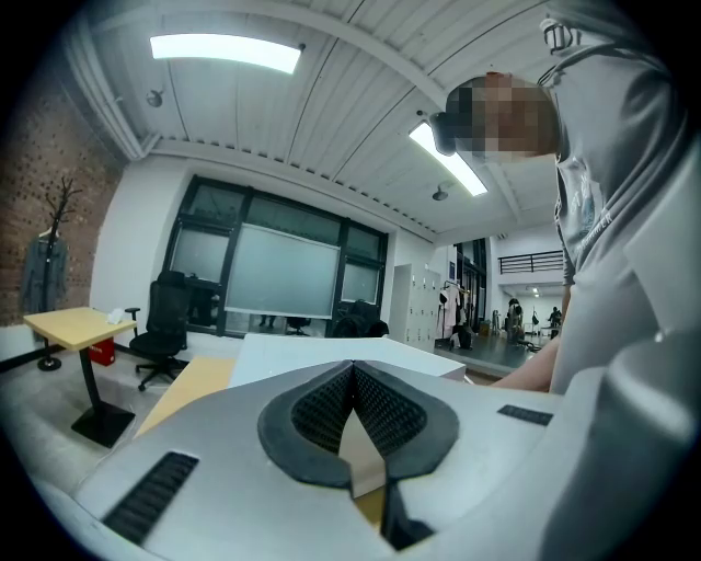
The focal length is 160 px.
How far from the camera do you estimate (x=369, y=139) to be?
5.234 ft

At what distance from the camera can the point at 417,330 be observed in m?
2.73

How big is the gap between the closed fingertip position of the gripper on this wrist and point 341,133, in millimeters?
2276

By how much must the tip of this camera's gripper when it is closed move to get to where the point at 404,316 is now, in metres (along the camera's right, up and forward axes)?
(0.842, -0.548, 2.536)

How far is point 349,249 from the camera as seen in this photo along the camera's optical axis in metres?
3.15

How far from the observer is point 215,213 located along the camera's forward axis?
6.568 ft

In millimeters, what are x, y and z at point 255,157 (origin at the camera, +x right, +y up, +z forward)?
(-1418, 1784, 1858)

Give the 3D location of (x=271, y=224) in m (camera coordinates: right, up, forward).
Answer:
(-1.360, 0.926, 2.480)

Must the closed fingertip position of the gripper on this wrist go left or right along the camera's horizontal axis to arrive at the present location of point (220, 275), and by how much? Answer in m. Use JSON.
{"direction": "left", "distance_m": 1.881}

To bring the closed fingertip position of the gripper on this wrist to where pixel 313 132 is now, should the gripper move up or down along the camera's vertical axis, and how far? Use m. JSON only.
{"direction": "up", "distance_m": 1.799}

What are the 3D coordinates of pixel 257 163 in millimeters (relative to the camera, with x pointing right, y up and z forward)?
(-1375, 1675, 1887)

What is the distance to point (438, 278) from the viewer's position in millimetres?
3095

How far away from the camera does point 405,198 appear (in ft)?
8.79

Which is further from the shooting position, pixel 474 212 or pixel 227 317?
pixel 474 212

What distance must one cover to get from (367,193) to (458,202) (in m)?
1.61

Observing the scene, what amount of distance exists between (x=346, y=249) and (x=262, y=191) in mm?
1765

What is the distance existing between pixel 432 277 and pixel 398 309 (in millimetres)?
931

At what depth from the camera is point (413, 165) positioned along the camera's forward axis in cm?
190.5

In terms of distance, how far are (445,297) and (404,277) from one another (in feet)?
4.87

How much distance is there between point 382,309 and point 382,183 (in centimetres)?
227.0

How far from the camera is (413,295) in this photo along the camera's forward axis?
2.68 metres

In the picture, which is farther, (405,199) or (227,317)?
(405,199)

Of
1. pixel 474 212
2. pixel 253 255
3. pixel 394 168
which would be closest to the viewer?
pixel 394 168

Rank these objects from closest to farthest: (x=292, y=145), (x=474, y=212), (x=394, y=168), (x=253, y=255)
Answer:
(x=292, y=145), (x=394, y=168), (x=253, y=255), (x=474, y=212)

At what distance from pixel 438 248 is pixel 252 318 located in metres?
4.20

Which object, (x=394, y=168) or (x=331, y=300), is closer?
(x=394, y=168)

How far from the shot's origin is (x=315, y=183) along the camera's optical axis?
233.1 centimetres
